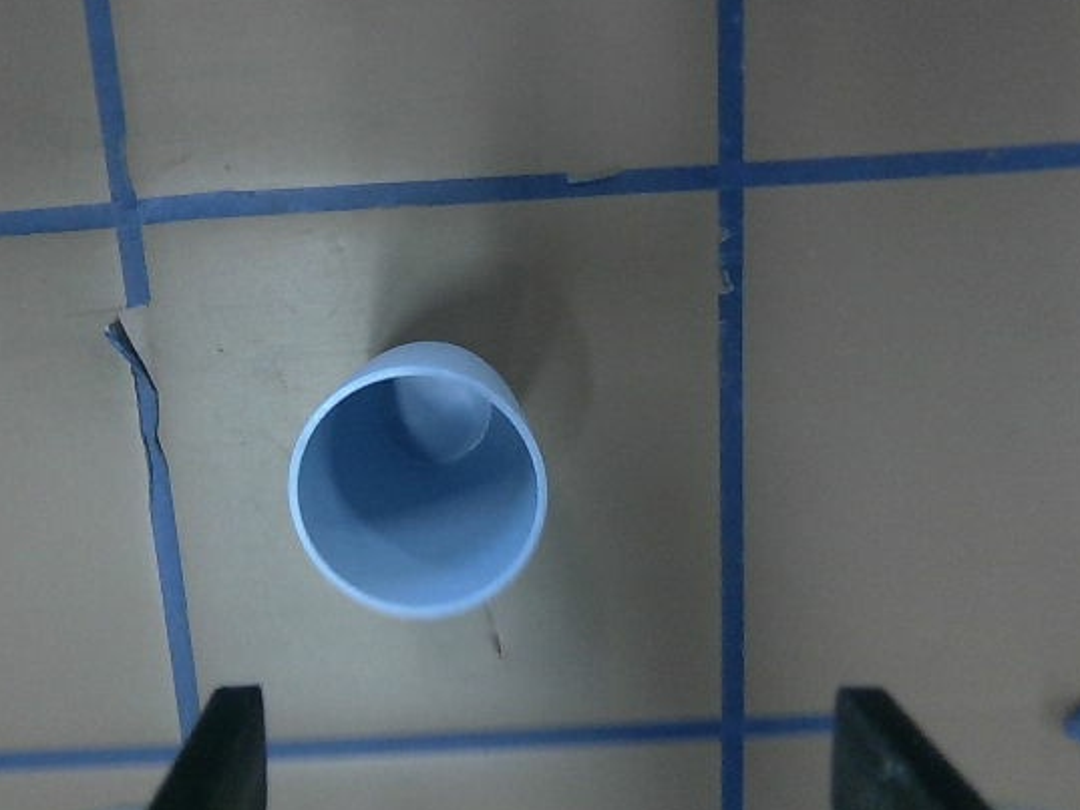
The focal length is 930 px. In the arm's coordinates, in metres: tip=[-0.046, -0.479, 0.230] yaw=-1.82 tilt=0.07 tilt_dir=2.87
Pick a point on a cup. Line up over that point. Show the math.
Cup: pixel (417, 467)
Spot straight below the gripper: (505, 421)
Gap right in the image ≈ -0.036 m
Gap up in the image ≈ -0.021 m
Image right, in the arm's axes = (cos(yaw), sin(yaw)) = (cos(-1.82), sin(-1.82)) = (-0.247, -0.969)
Image up, in the arm's axes = (-sin(yaw), cos(yaw)) = (0.969, -0.247)
Move = gap right * image right + gap up * image up = -0.036 * (-0.247, -0.969) + (-0.021) * (0.969, -0.247) = (-0.011, 0.040) m
Target = tip + move = (-0.046, -0.479) + (-0.011, 0.040) = (-0.057, -0.439) m
Distance to move = sqrt((-0.011)^2 + 0.040^2) = 0.041 m
Lined up before moving (within 0.02 m)? 0.041 >= 0.02, so no
